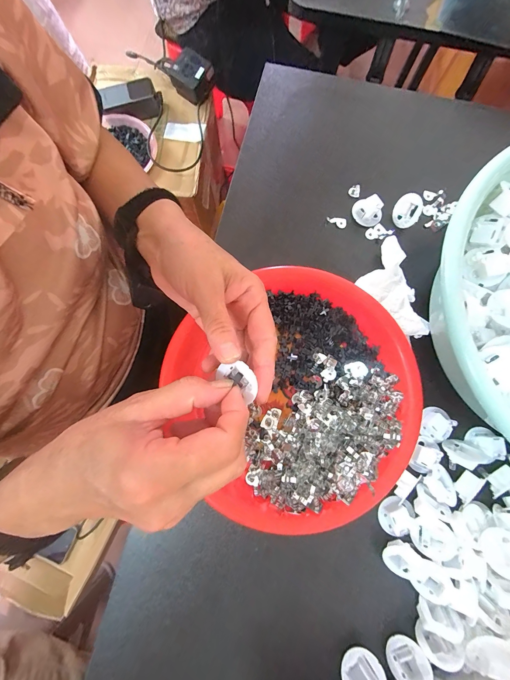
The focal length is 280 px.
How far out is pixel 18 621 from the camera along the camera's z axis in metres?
0.696

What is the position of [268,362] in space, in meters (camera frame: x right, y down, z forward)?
(0.010, 0.016, 0.195)

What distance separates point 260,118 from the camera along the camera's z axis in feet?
1.104

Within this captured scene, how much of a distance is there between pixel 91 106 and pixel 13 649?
99.3 centimetres

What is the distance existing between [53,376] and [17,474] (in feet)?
0.381

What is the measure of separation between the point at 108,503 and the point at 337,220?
321 millimetres

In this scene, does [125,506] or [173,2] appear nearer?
[125,506]

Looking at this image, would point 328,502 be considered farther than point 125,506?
Yes

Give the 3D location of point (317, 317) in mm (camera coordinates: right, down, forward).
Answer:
(62, -23, 276)

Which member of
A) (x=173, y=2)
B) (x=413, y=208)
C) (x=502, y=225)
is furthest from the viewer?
(x=173, y=2)

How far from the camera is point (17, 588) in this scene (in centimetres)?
54.7

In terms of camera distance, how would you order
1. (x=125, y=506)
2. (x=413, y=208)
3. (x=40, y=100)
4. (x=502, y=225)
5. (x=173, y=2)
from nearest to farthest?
1. (x=125, y=506)
2. (x=40, y=100)
3. (x=502, y=225)
4. (x=413, y=208)
5. (x=173, y=2)

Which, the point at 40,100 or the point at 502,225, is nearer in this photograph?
the point at 40,100

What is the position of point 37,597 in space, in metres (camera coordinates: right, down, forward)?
(-0.428, 0.507, 0.548)

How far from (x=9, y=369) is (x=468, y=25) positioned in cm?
65.9

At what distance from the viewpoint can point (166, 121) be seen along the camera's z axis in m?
0.651

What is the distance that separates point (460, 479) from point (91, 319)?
382 mm

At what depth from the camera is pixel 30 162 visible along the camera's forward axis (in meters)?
0.194

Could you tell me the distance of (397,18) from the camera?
1.217 feet

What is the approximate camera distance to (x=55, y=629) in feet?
2.318

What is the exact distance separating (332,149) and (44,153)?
0.953 feet

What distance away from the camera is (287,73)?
0.349 meters

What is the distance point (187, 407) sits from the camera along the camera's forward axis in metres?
0.169
